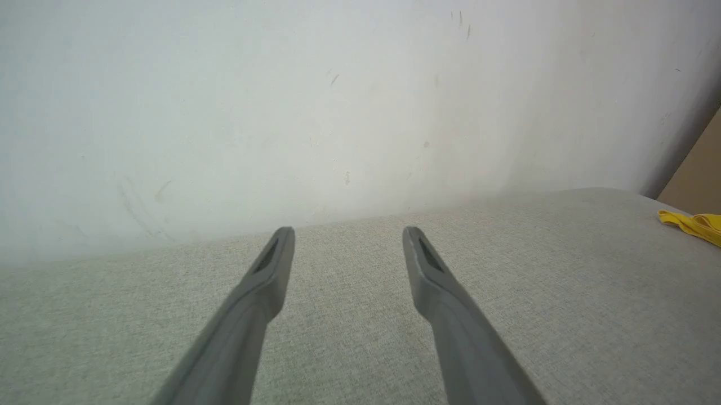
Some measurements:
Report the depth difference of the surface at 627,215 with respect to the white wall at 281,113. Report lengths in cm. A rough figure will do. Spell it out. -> six centimetres
